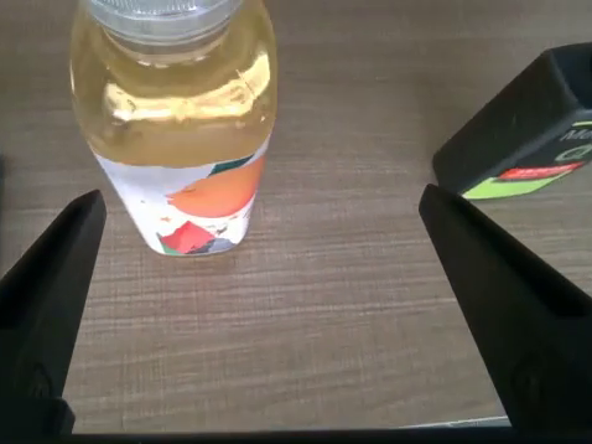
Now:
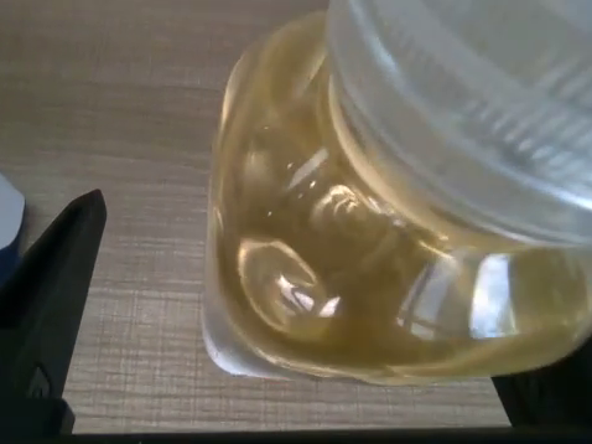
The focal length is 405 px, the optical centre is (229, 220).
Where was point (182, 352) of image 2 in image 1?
[130, 248]
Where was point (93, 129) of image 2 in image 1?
[48, 91]
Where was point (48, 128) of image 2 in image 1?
[11, 93]
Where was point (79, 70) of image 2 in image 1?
[32, 45]
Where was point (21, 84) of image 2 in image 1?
out of view
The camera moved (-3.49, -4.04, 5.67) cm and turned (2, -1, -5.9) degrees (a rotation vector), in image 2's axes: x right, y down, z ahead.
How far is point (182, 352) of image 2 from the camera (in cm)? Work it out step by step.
In image 1: (130, 248)
Lens distortion: small
With the camera's turn undone = (130, 248) rotated by (-2, 1, 5.9) degrees = (134, 252)
Parallax in y = 252 - 352 = -100 px
Pixels from centre = 252 - 220 = 32 px
Depth = (focal length * move down - pixels from centre * move ahead) / parallax = (405 * (-4.04) - 32 * 5.67) / (-100) = (-1636.2 - 181.44) / (-100) = -1817.64 / (-100) = 18.2 cm
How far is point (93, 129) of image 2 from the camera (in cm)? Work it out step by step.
In image 1: (48, 91)
Lens distortion: small
With the camera's turn undone = (48, 91) rotated by (-2, 1, 5.9) degrees = (72, 90)
Parallax in y = 90 - 129 = -39 px
Pixels from centre = 90 - 220 = -130 px
Depth = (focal length * move down - pixels from centre * move ahead) / parallax = (405 * (-4.04) - (-130) * 5.67) / (-39) = (-1636.2 - (-737.1)) / (-39) = -899.1 / (-39) = 23.1 cm
